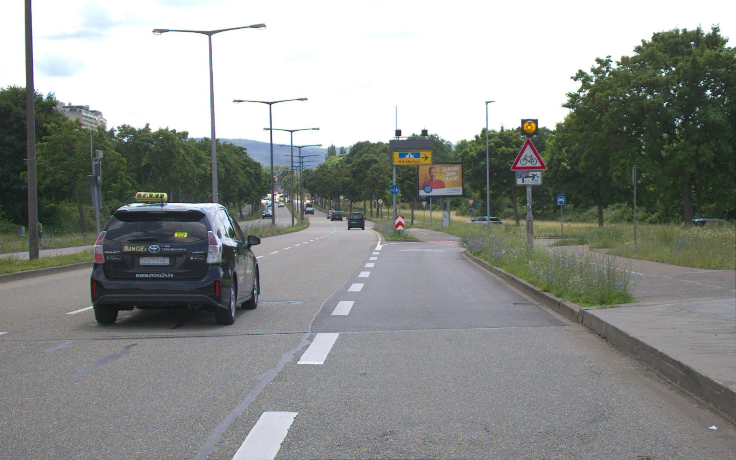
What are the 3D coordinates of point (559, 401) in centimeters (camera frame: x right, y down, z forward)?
(153, 138, 1036)

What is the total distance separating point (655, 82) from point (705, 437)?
221ft

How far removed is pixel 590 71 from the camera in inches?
3072

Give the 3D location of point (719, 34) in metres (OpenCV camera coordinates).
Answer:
(21.10, -11.31, 78.22)

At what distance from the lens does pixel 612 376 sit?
11920mm

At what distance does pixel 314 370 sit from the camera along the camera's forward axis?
12016 mm

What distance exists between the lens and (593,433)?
8.96m

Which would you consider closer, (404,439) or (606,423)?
(404,439)

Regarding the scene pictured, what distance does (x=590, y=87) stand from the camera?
77.0 meters

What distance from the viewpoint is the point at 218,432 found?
8661 mm

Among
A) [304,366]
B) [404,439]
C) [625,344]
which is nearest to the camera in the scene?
[404,439]

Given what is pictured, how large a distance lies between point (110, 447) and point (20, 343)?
625cm

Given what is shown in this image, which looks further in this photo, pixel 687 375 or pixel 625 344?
pixel 625 344

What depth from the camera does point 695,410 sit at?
33.0 ft

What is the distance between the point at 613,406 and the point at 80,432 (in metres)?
4.08

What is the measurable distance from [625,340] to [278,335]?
397 centimetres

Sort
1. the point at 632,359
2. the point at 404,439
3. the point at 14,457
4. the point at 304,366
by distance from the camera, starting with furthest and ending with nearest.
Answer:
the point at 632,359, the point at 304,366, the point at 404,439, the point at 14,457

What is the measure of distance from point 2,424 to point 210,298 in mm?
6415

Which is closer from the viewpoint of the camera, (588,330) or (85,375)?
(85,375)

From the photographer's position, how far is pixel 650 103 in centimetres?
7407

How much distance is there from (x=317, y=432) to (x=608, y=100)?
226 feet

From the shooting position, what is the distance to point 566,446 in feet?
27.7

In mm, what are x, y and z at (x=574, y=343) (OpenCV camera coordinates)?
(2355, 1316, 14776)
